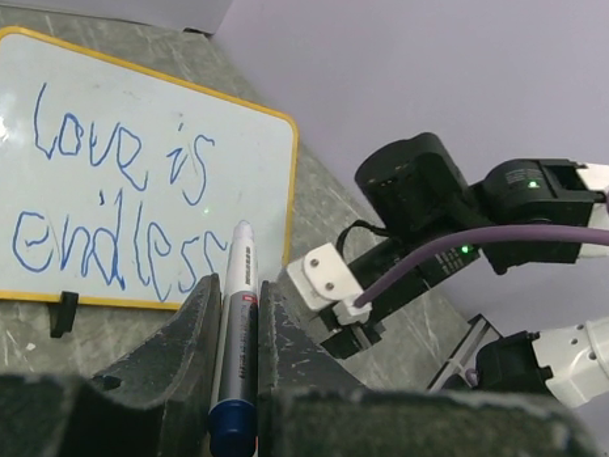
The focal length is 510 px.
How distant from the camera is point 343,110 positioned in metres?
0.895

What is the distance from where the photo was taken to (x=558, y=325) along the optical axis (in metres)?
0.794

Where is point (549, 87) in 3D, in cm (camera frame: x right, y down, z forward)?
(33.7, -19.5, 72.9)

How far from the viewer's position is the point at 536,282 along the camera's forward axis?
79.7 centimetres

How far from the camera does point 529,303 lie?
2.652 ft

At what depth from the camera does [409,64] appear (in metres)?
0.819

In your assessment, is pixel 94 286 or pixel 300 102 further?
pixel 300 102

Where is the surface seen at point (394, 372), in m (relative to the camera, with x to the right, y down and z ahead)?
(0.108, 0.174, 0.626)

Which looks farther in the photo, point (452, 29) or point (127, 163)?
point (452, 29)

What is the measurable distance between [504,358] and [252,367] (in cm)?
48.8

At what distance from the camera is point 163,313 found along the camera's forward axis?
475mm

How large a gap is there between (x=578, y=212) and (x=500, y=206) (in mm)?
52

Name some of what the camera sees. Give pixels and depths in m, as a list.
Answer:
- marker (237, 318): 0.127 m
- board (242, 155): 0.514 m

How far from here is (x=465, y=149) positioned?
0.805 m

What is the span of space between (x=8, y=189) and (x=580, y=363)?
51.4 centimetres

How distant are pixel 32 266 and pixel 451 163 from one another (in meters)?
0.336

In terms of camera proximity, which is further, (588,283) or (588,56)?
(588,283)

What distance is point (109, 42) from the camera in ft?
2.426
